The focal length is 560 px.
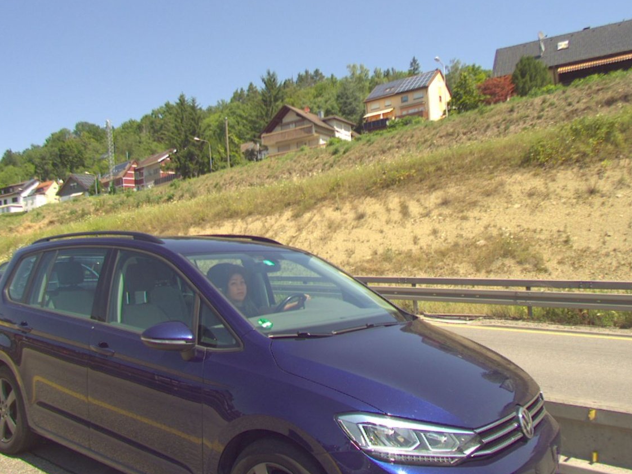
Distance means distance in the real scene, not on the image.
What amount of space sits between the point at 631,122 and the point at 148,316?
20505mm

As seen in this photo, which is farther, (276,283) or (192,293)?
(192,293)

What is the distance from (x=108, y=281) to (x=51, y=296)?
2075 millimetres

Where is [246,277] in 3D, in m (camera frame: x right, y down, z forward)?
(-0.59, 0.33, 4.62)

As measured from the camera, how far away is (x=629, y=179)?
1837 cm

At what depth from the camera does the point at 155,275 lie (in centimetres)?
475

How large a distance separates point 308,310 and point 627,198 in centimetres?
1622

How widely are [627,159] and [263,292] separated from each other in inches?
732

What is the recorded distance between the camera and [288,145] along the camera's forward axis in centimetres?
7595

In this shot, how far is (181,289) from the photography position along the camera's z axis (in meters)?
5.01

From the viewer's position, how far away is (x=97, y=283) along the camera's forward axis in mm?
3460

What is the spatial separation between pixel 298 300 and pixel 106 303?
2250mm

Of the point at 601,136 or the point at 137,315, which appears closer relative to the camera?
the point at 137,315

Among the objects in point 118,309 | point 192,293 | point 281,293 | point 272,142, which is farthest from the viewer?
point 272,142

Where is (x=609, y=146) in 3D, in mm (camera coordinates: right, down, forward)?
(9987, -2986, 20188)

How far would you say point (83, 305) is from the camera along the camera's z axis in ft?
14.6

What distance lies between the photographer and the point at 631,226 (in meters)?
16.3

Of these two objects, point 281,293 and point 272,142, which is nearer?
point 281,293

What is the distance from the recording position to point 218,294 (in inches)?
178

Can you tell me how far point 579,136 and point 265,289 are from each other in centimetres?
1985

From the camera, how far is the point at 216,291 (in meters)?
4.47

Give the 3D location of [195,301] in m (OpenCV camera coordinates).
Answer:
(-1.03, 0.53, 4.70)

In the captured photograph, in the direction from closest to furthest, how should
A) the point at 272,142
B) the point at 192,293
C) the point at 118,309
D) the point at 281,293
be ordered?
1. the point at 281,293
2. the point at 192,293
3. the point at 118,309
4. the point at 272,142
